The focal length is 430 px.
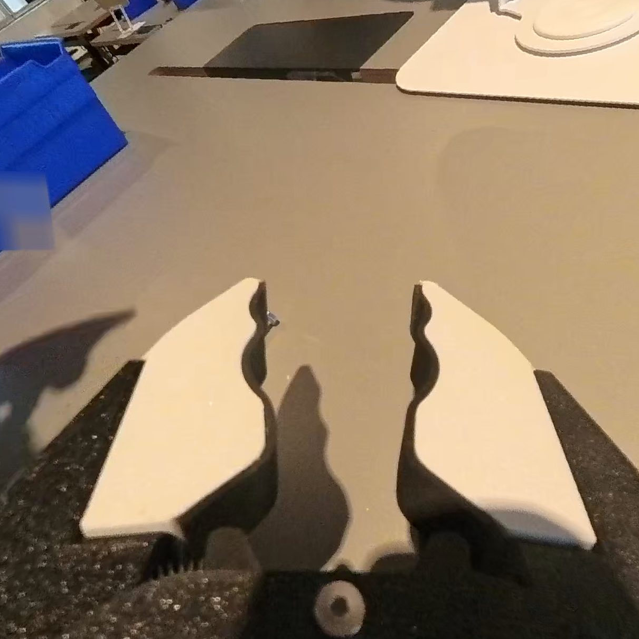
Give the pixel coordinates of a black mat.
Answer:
[313, 40]

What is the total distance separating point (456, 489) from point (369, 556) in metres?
0.102

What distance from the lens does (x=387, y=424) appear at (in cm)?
17.5

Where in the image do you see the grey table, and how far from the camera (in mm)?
(434, 221), 229 mm

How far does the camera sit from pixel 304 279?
242 millimetres

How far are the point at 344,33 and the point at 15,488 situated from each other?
0.483 meters

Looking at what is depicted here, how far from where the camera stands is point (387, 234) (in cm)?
23.8

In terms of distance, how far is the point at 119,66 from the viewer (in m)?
0.672

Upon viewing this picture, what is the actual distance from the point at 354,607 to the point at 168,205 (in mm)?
353

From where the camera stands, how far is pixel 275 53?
460 millimetres

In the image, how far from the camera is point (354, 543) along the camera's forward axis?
0.154 m

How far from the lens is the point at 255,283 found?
0.393ft

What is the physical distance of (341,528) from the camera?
15.9 cm

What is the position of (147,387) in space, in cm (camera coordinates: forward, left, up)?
(8.5, 3.3, -1.3)

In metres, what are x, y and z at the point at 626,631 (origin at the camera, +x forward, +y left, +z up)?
(0.049, -0.036, -0.037)
